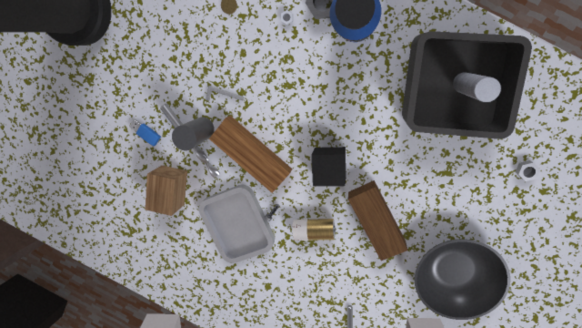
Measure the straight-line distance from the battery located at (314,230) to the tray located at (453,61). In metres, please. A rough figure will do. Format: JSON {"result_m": 0.24}
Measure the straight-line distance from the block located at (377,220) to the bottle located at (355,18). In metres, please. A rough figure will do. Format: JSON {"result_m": 0.24}
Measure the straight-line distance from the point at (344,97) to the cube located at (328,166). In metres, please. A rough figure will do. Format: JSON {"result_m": 0.08}
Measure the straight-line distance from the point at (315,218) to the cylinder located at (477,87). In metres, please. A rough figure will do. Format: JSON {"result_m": 0.24}
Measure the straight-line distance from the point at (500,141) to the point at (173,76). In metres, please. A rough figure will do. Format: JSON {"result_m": 0.39}
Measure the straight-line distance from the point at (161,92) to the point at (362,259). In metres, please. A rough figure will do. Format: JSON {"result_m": 0.33}
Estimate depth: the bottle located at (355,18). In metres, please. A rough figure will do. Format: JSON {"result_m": 0.30}
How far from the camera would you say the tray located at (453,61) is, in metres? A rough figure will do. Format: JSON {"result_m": 0.42}
